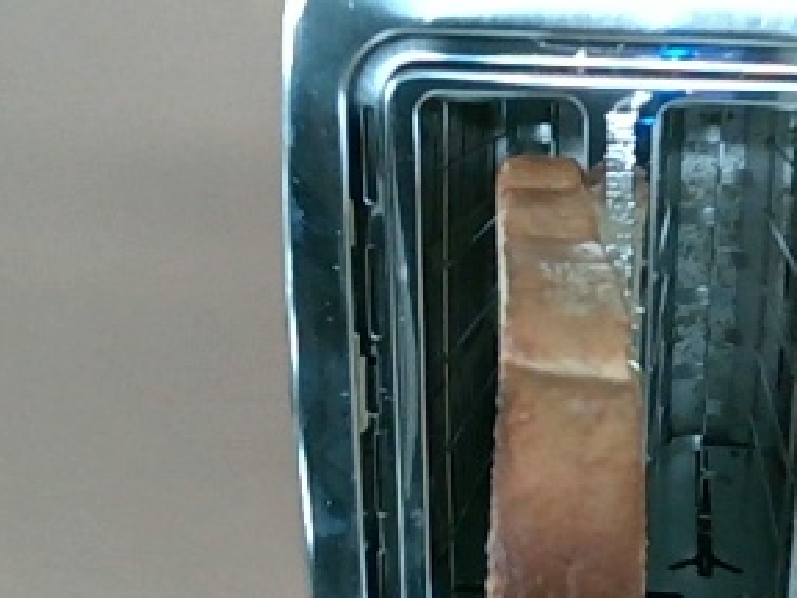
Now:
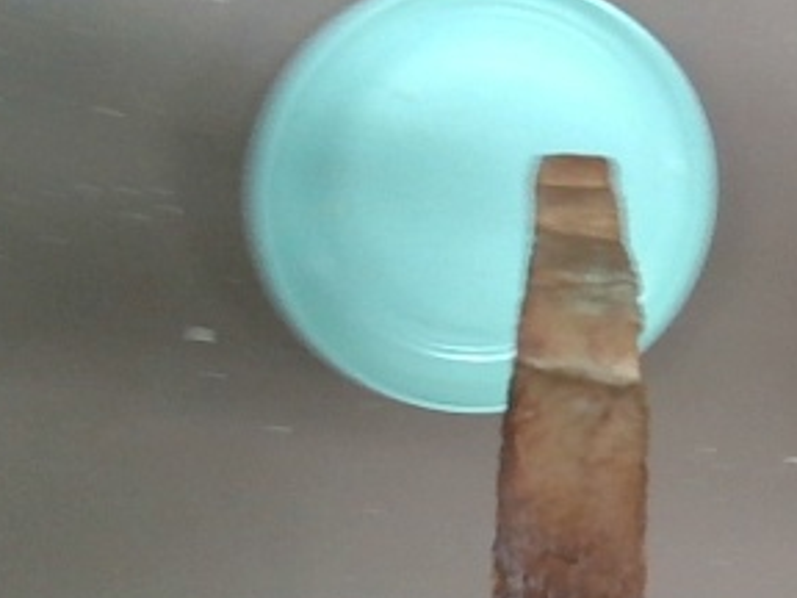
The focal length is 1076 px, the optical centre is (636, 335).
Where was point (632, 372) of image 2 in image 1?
moved
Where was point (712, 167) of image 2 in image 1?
out of view
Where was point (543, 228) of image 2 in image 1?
moved
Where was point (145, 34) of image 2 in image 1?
out of view
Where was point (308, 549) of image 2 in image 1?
out of view
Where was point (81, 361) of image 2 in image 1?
out of view
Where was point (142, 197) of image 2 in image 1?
out of view
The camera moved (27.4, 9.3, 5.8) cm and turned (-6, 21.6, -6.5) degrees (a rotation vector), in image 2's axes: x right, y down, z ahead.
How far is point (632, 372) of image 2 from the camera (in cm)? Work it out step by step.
Same point in image 1: it moved, so can't triangulate
Depth ≈ 13.4 cm
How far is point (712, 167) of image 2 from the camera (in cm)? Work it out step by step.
Same point in image 1: out of view, so can't triangulate
Depth ≈ 49.2 cm
